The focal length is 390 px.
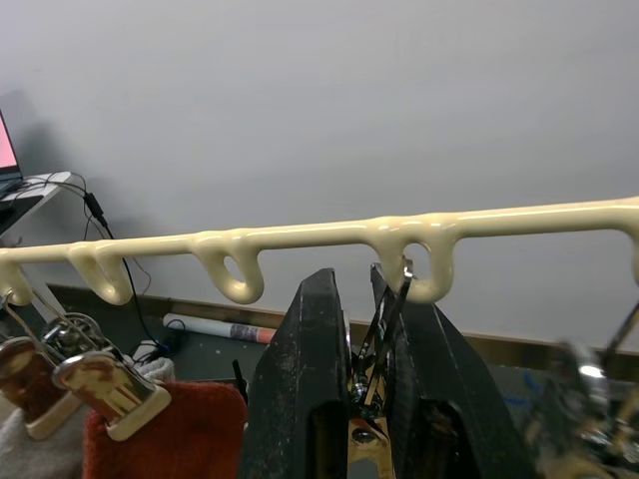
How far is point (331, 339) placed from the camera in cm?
6.9

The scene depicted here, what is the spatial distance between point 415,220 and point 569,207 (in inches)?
0.96

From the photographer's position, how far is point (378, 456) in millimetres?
81

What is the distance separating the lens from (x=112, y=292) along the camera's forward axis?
0.10 meters

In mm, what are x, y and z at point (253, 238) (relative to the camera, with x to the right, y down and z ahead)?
(-14, 0, 79)

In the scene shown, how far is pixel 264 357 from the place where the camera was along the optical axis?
6.8 centimetres

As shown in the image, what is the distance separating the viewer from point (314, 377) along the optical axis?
62mm

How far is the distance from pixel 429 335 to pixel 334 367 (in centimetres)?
1.9

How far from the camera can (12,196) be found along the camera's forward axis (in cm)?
89.8

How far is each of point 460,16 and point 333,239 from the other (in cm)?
72.9

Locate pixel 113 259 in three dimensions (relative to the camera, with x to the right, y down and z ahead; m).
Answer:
(-0.048, 0.005, 0.090)

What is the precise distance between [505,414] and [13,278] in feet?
0.46

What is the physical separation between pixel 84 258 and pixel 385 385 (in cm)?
7.6

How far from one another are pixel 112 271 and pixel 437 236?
0.250 ft

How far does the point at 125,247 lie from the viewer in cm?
8.7

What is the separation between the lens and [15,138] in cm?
104.2

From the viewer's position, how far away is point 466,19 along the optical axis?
2.141 feet

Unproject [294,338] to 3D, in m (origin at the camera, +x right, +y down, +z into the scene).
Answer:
(-0.005, 0.018, 0.070)
